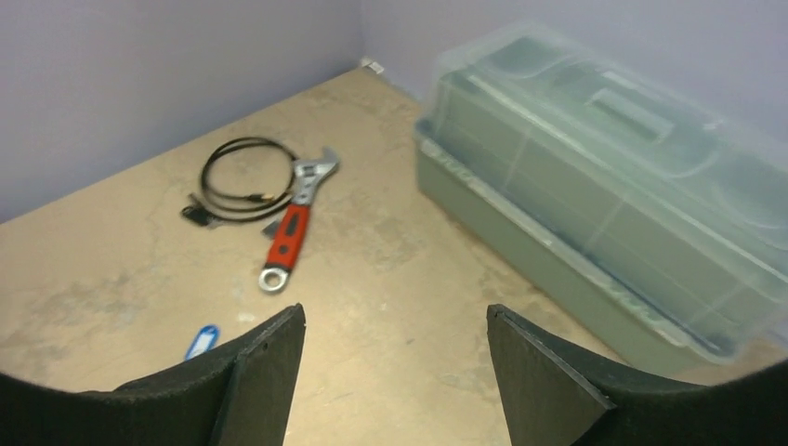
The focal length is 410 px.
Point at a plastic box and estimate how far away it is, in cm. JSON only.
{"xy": [605, 186], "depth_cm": 37.2}
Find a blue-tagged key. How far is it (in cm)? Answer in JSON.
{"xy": [200, 341], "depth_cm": 44.6}
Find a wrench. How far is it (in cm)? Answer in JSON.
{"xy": [292, 233], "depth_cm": 53.0}
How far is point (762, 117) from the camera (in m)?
0.42
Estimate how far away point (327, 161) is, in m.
0.62
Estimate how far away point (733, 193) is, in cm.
35.6
